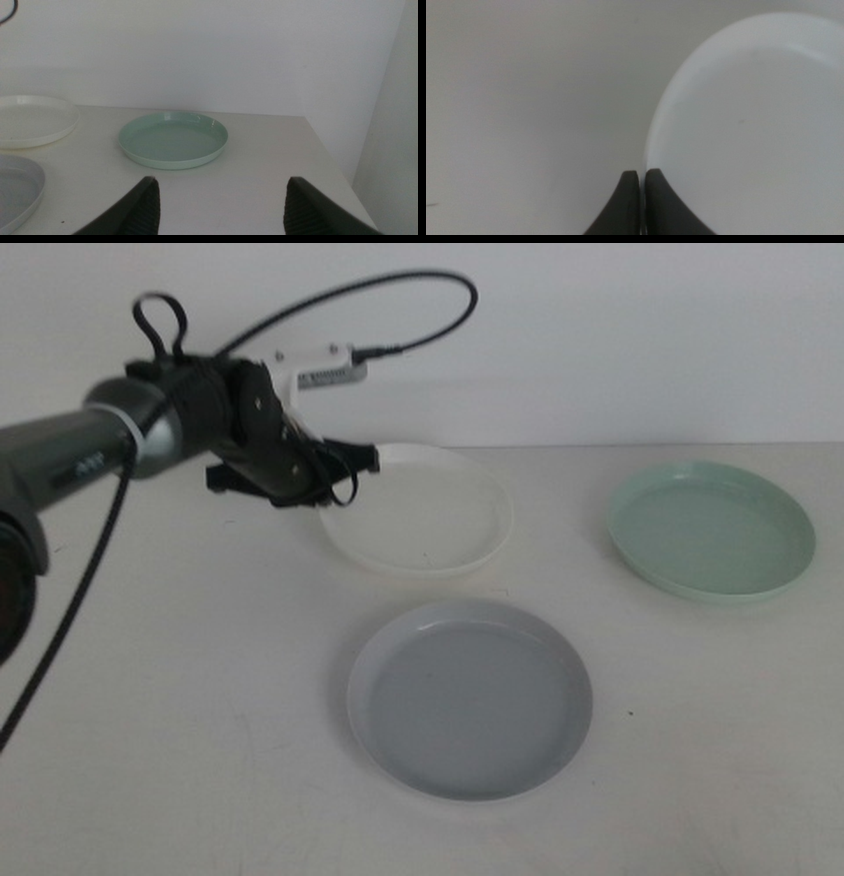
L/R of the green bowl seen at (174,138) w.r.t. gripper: left
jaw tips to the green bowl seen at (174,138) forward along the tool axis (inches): 15.3
